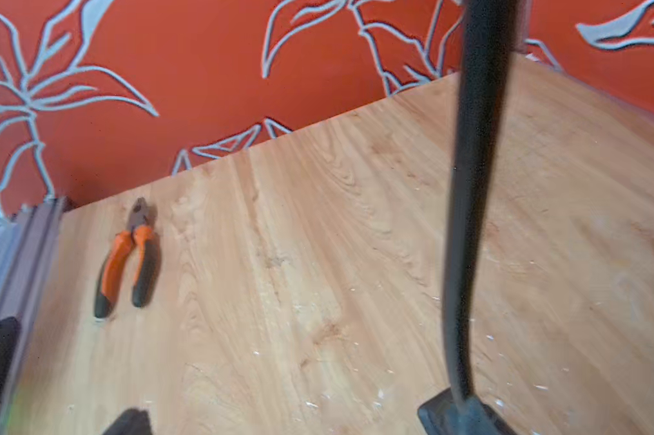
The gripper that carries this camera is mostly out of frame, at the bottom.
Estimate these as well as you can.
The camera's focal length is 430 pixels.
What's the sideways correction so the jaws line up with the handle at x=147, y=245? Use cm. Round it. Left by 19 cm.
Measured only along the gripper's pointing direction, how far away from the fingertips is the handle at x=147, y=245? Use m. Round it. 0.35 m.
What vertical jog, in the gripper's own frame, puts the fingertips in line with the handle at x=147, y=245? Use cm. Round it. Down by 19 cm.
